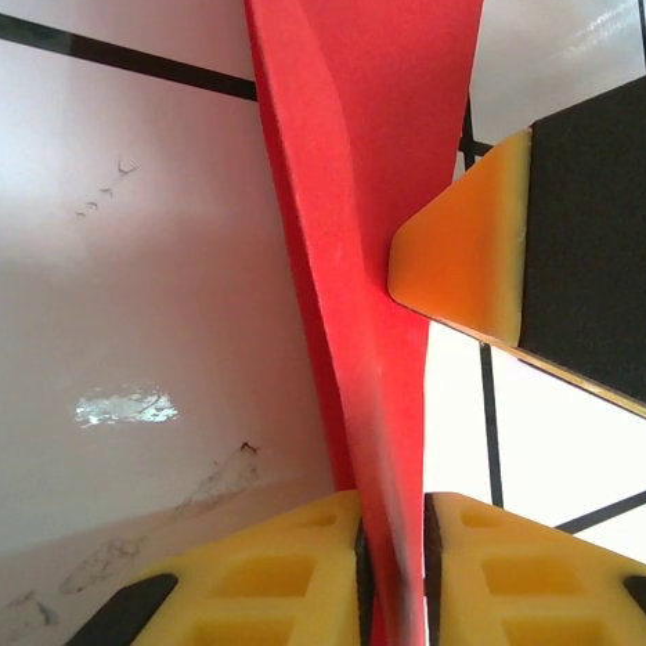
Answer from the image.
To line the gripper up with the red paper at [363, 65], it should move 1 centimetre to the left and 7 centimetres up.
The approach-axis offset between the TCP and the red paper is 6 centimetres.
